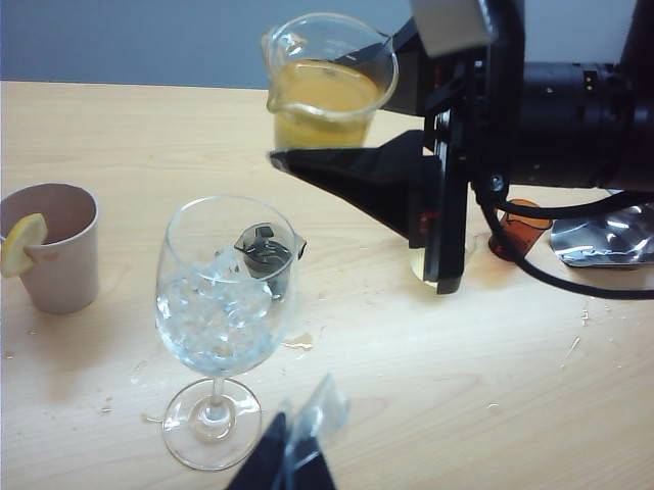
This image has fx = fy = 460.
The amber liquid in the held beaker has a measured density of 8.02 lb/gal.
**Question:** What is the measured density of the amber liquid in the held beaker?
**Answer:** The measured density of the amber liquid is 8.02 lb/gal.

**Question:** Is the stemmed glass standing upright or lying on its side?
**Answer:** The stemmed glass is standing upright.

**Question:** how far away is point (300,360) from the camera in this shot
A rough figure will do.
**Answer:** 42 cm

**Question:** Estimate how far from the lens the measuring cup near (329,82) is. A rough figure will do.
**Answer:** 22 cm

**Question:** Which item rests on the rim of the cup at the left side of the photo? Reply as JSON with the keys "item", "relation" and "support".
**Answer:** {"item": "lemon slice", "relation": "on", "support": "rim of the cup"}

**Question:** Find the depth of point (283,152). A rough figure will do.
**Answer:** 23 cm

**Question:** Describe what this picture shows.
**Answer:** A black robotic gripper holds a clear beaker of amber liquid above a wooden table with a stemmed glass of ice, a cup with a lemon slice and a few other small items.

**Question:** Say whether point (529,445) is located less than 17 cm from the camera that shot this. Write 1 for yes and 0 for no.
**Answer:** 0

